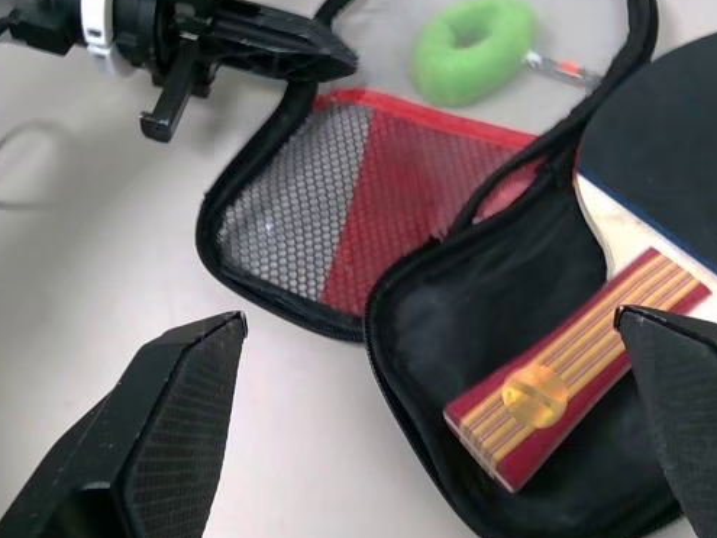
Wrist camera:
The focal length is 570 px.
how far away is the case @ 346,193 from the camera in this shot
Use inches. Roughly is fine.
11 inches
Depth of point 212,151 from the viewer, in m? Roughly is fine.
0.32 meters
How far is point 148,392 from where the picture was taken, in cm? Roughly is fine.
7 centimeters
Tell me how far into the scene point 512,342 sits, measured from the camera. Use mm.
211 millimeters
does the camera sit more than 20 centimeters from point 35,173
yes
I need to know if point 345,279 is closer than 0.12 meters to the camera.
no
